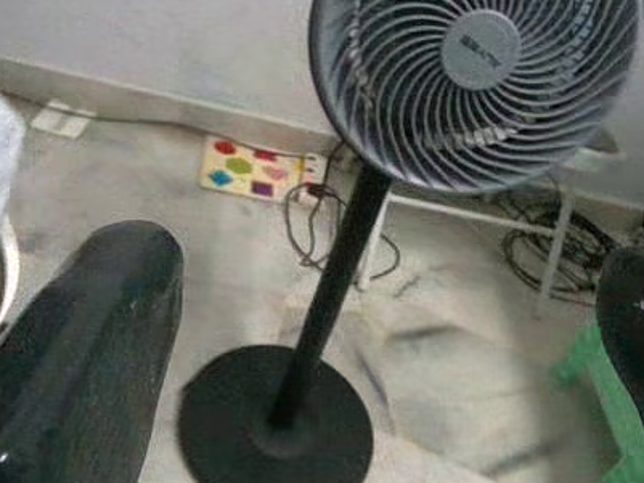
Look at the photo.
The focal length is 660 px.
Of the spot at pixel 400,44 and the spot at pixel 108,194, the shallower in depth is the spot at pixel 400,44.
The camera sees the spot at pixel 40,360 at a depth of 0.06 metres.
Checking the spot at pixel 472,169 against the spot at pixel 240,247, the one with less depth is the spot at pixel 472,169.
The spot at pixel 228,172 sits 1.38 metres from the camera.
